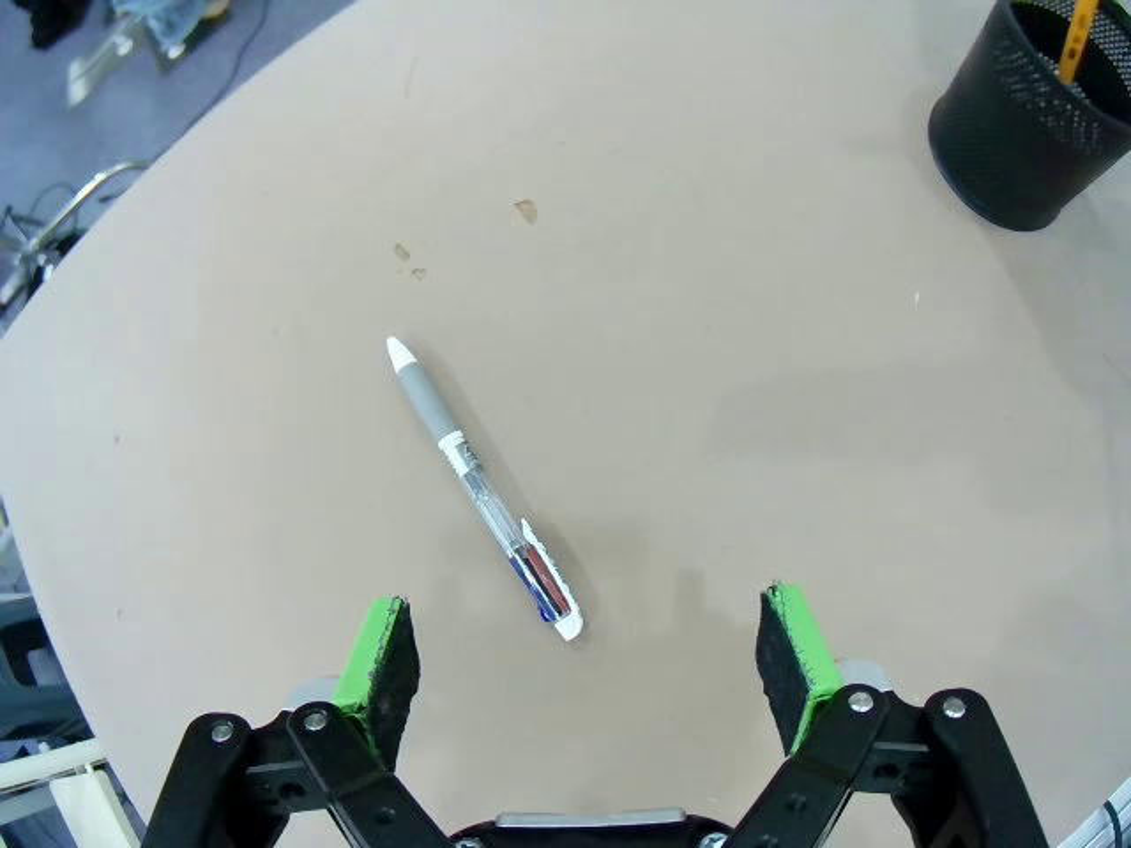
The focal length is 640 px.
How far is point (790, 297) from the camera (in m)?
0.24
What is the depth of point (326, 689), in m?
0.11
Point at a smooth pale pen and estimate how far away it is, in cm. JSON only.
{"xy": [481, 492], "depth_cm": 24.4}
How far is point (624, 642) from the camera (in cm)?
23.7
